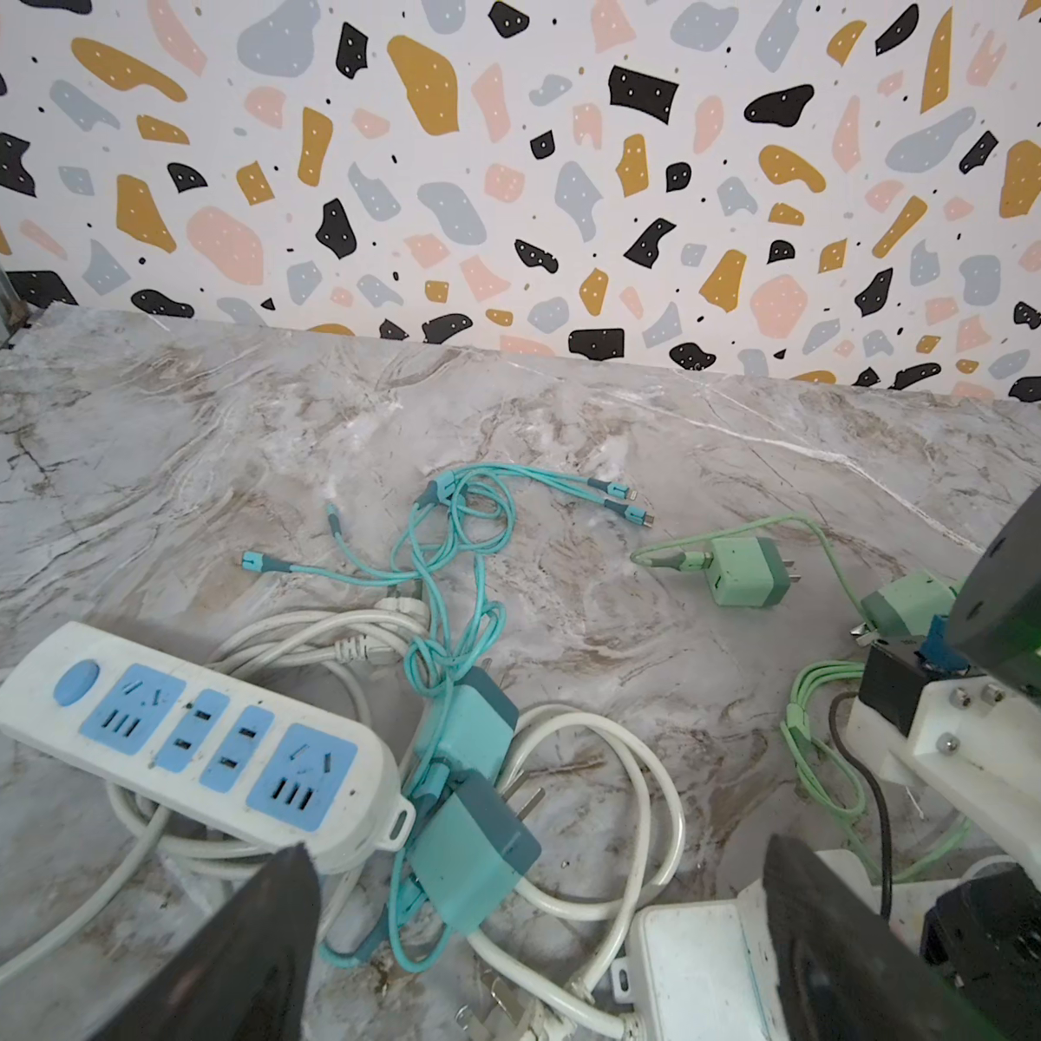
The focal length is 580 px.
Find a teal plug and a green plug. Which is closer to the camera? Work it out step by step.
Teal plug: pixel (476, 851), depth ≈ 24.1 cm
Green plug: pixel (748, 576), depth ≈ 38.3 cm
Comparison: 24.1 < 38.3
Closer: teal plug
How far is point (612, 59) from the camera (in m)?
0.42
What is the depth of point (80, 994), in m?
0.23
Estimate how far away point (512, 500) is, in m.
0.42
